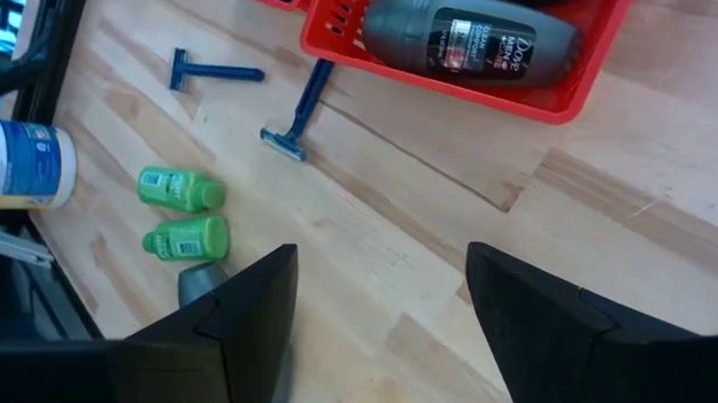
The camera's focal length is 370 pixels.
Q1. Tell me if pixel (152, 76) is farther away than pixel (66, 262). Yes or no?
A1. No

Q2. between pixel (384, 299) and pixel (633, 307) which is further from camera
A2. Pixel (384, 299)

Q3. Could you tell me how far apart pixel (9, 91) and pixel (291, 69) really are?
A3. Approx. 0.423 m

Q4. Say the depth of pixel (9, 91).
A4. Approx. 0.461 m

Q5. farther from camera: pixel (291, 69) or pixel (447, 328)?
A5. Pixel (291, 69)

